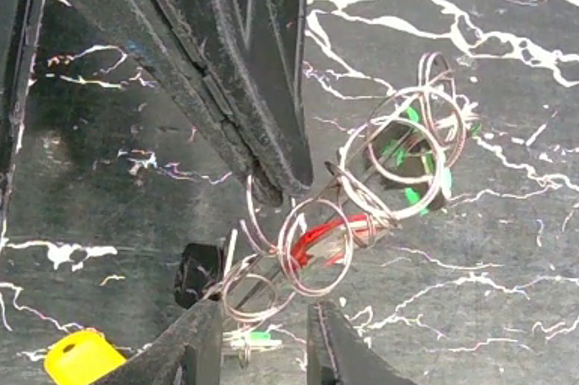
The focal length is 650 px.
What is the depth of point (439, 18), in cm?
33.4
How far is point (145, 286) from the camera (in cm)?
26.0
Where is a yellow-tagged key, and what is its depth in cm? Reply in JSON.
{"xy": [83, 357], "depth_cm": 23.4}
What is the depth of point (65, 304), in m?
0.252
